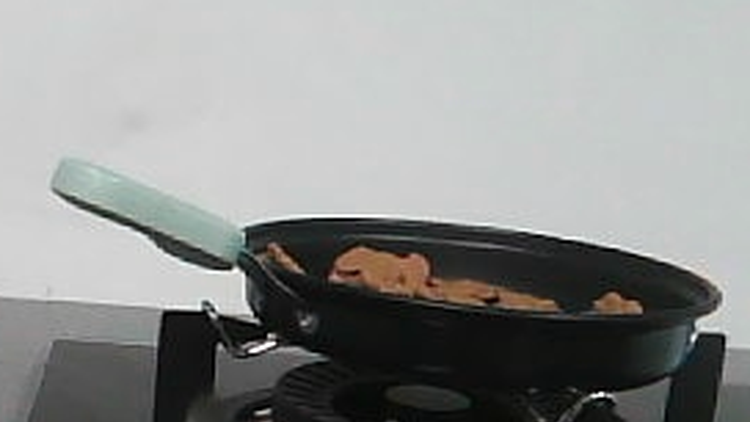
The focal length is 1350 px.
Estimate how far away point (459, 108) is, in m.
0.73
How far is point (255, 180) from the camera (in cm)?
74.3
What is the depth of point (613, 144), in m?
0.74
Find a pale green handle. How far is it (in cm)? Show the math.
Pixel: (147, 211)
Edges: (54, 171), (242, 257)
Size in pixels = sqrt((242 - 54)^2 + (257 - 171)^2) = 207 px
Actual size: about 6.5 cm
Depth = focal length * actual size / size in pixels = 1350 * 6.5 / 207 = 42.4 cm
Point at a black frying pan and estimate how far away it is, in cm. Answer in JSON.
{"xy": [483, 324], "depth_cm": 39.3}
